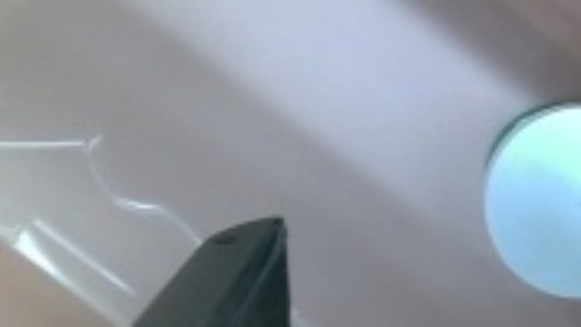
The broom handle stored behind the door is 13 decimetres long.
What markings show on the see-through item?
It has bright white streaks of reflected light along its edges.
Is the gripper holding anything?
Nothing can clearly be seen in the gripper's grasp.
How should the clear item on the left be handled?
Gently, without squeezing hard.
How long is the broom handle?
The broom handle is 13 decimetres long.
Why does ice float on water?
Ice floats because it is less dense than liquid water.
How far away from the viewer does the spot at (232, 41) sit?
21.4 cm
